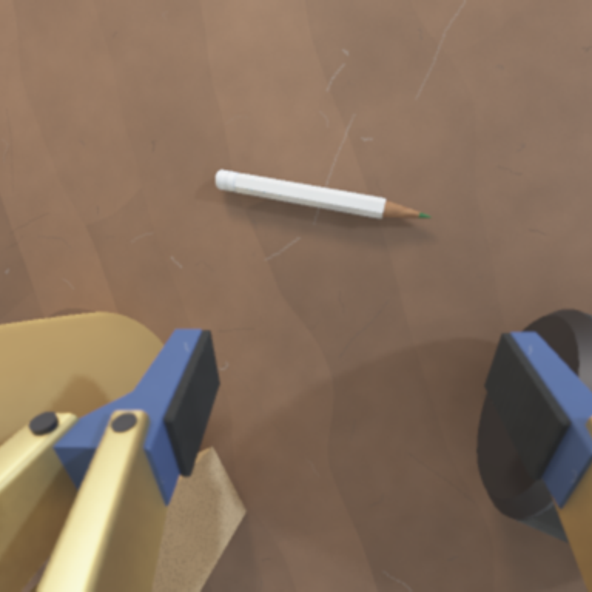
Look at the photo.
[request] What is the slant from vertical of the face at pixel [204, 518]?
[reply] approximately 0°
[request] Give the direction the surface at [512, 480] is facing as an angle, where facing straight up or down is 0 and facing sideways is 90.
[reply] approximately 90°
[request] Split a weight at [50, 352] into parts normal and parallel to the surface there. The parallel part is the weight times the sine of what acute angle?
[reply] approximately 89°
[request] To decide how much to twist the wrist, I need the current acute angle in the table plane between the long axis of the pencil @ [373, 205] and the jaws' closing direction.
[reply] approximately 11°
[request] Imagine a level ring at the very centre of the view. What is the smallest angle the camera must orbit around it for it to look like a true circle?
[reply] approximately 16°
